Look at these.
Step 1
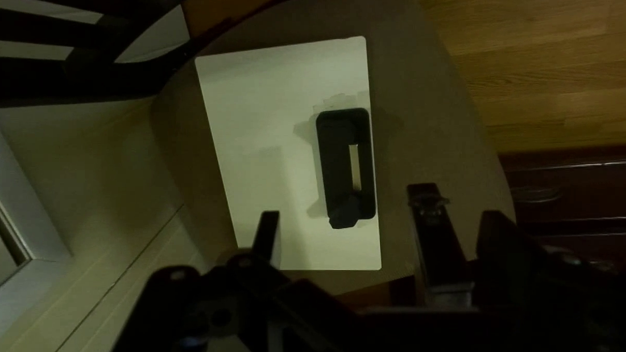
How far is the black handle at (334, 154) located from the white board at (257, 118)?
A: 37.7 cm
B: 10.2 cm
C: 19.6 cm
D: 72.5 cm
B
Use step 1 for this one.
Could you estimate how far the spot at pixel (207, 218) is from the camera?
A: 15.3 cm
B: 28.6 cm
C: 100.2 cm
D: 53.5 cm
D
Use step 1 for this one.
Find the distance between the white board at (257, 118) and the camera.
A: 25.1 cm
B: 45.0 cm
B
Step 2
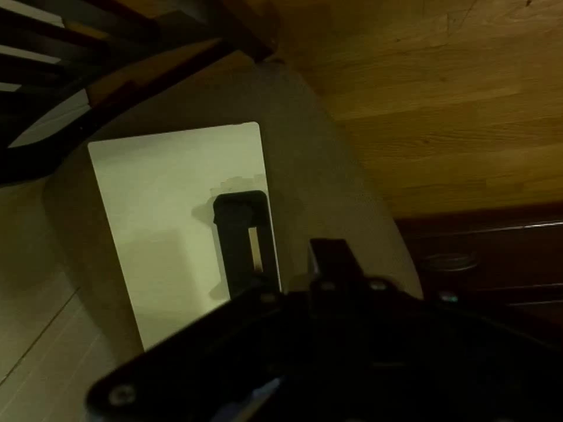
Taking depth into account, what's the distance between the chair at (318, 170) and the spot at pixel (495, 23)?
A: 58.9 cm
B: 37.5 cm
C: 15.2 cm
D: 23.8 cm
A
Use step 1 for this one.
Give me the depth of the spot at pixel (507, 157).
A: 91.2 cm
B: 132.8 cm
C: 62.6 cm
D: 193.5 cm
A
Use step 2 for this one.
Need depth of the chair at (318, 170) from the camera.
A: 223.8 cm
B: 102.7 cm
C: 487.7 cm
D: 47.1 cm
D
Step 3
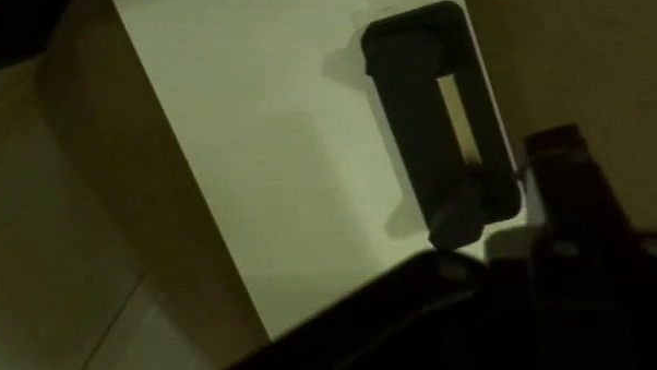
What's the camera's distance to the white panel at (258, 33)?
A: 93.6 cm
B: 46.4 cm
B
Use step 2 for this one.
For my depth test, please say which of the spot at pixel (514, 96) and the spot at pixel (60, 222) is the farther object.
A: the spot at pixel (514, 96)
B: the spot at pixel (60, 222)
A
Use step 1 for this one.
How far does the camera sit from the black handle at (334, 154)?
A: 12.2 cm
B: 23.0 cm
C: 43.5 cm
C
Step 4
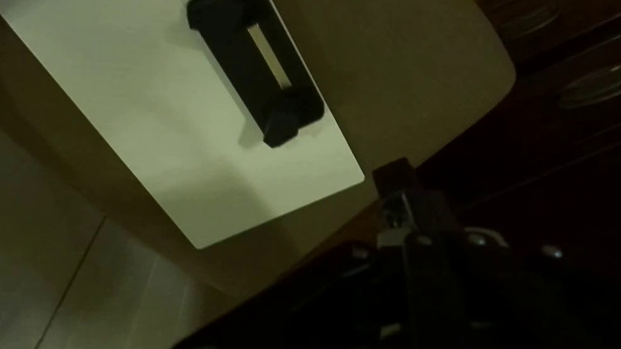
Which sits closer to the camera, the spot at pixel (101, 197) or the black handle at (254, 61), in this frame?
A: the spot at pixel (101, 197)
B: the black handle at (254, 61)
B
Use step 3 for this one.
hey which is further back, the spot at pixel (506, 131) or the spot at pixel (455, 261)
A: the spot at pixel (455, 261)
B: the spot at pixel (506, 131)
B
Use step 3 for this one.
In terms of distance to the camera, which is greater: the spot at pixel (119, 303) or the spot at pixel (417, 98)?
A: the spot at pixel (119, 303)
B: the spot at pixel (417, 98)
A
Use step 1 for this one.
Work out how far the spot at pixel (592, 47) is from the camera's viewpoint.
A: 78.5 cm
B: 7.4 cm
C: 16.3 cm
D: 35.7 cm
A
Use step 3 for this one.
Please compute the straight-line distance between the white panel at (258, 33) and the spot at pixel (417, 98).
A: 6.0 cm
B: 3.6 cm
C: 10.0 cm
C
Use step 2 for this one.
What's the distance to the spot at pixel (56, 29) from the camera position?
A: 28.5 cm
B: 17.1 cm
A
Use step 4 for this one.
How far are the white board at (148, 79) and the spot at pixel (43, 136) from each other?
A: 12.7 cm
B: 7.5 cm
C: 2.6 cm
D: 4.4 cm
A
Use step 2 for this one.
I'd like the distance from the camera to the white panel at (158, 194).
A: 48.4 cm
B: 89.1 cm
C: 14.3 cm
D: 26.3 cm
A
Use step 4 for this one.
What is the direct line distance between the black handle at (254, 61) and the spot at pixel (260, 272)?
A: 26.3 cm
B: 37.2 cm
A
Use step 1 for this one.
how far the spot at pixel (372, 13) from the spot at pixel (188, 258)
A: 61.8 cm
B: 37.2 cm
A
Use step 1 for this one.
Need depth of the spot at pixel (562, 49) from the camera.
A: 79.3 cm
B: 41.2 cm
A
